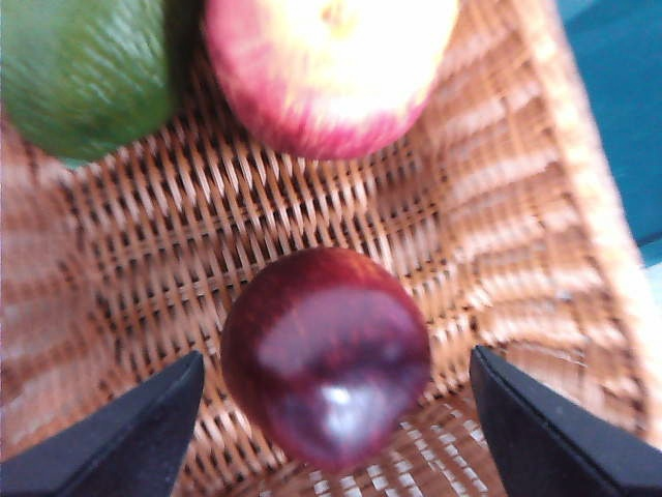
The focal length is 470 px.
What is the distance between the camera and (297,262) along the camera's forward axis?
5.26 inches

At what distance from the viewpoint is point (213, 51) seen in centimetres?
12.6

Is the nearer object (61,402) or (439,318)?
(61,402)

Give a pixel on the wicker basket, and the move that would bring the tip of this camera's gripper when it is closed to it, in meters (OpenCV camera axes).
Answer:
(497, 198), offset (0.054, -0.047, 0.041)

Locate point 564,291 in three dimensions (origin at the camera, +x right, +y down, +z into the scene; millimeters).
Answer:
(73, 14, 154)

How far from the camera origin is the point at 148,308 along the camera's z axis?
17.3cm

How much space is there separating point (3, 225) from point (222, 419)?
9.9 centimetres

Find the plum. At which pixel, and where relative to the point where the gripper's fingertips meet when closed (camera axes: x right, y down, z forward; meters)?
(326,355), offset (-0.004, -0.002, -0.003)

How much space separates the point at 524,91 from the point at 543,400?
9.5 centimetres

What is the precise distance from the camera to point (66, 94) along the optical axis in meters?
0.13

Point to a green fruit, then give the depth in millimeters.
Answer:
(84, 72), 127 millimeters

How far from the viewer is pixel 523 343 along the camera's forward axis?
17.5 centimetres

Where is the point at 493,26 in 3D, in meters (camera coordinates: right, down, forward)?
(0.048, -0.069, 0.146)

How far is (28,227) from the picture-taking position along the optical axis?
15.3 centimetres

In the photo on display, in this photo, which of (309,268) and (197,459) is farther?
(197,459)

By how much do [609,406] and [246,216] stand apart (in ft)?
0.46

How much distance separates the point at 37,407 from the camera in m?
0.14

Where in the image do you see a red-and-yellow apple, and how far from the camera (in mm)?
(326, 67), 120 mm

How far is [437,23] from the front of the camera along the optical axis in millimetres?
125

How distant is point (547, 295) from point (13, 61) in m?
0.17

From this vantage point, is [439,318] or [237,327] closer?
[237,327]
